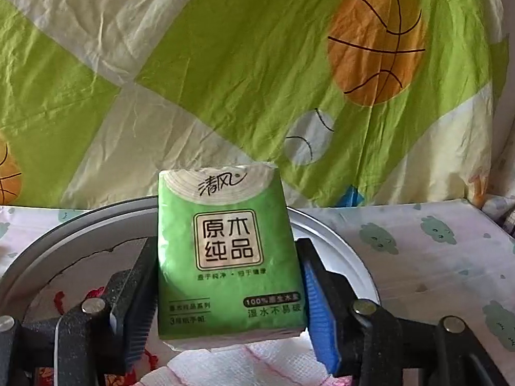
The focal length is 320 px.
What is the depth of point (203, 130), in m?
0.377
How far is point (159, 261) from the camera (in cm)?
10.1
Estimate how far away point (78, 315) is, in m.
0.068
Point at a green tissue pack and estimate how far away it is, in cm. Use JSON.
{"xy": [230, 281], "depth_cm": 9.4}
